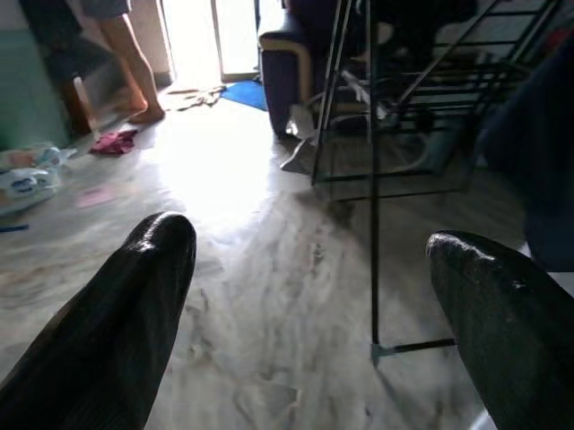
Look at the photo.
What's the camera depth reading for the spot at pixel <478, 341>? No need to be exact.

About 8 cm from the camera.

Checking: how far is the spot at pixel <230, 234> from my camera right now? No need to be exact.

Maybe 123 cm.

Estimate the distance from the camera to the spot at pixel <314, 242>. No need to be exact.

Close to 119 cm.

How distant is the spot at pixel <360, 313> from the spot at pixel <73, 312>? No need to be exact.

I get 96 cm.

Who's farther from the camera here, the spot at pixel <377, 245> or the spot at pixel <360, 313>?

The spot at pixel <360, 313>, I'd say.

Estimate how far from the lens the spot at pixel <417, 36> is. No need to be exact.

Somewhere near 94 cm.

Estimate the distance from the camera to the spot at pixel <73, 312>. No need to be exact.

6 cm or so.

